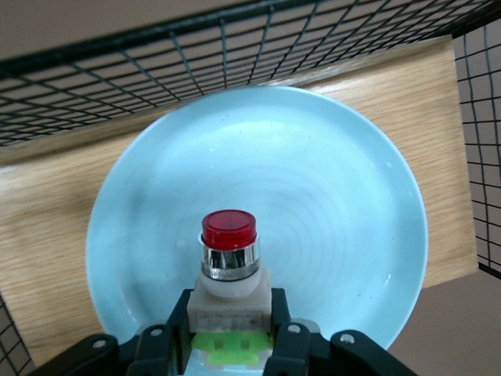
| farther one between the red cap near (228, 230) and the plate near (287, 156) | plate |
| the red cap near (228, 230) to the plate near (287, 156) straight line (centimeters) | 7.9 |
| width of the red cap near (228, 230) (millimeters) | 23 |
